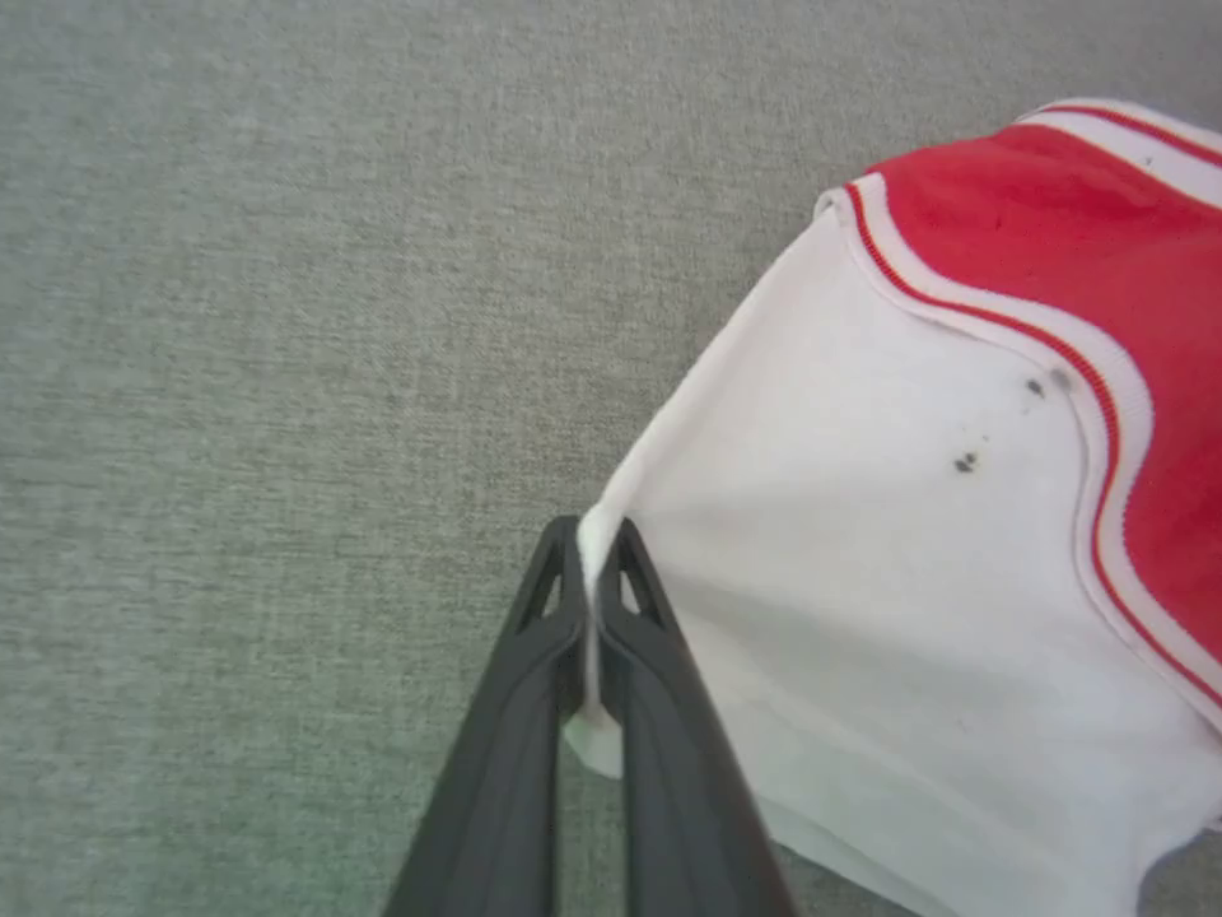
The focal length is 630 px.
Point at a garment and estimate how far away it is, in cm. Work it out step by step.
Position in the image: (1020, 485)
Edges: (965, 142), (1178, 845)
Apparent span = √((1178 − 965)² + (845 − 142)²) = 735 px
Real span ≈ 15.6 cm
Distance from the camera = focal length × real span ÷ apparent span = 630 × 15.6 ÷ 735 = 13.4 cm
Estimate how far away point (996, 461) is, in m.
0.128
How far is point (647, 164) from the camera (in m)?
0.150
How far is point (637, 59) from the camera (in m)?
0.165
